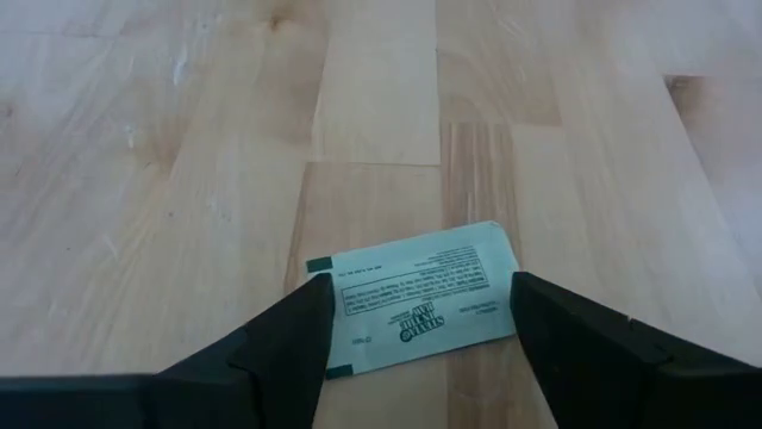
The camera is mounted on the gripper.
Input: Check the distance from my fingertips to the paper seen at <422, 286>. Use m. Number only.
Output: 0.013
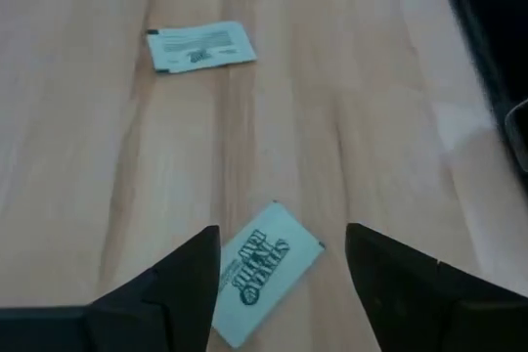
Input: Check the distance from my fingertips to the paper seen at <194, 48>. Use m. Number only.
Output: 0.140
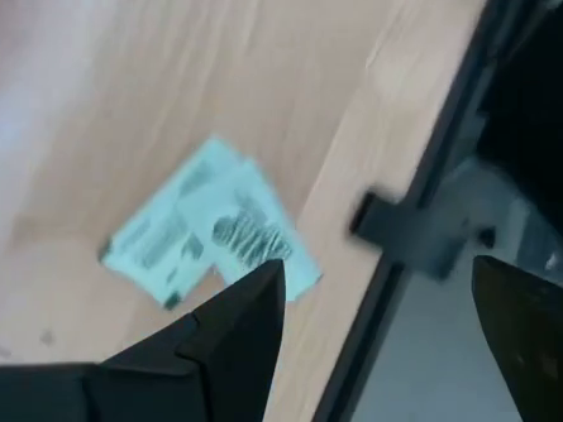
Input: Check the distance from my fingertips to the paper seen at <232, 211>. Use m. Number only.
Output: 0.088
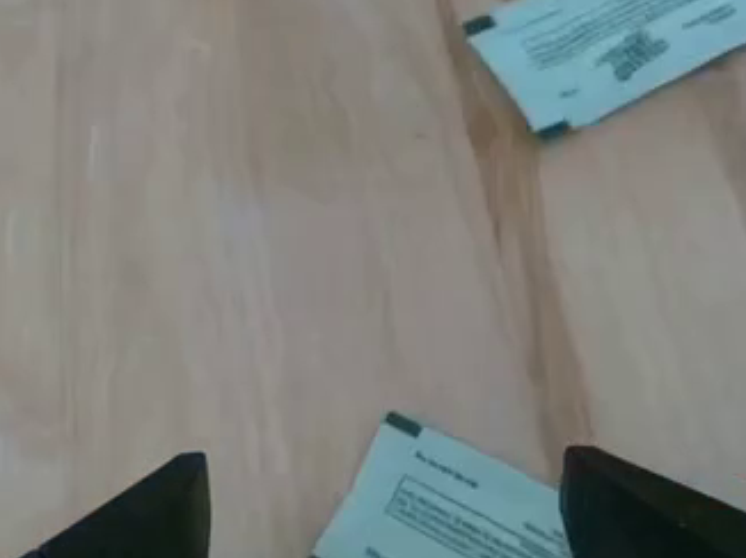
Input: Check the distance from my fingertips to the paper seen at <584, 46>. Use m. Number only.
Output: 0.108
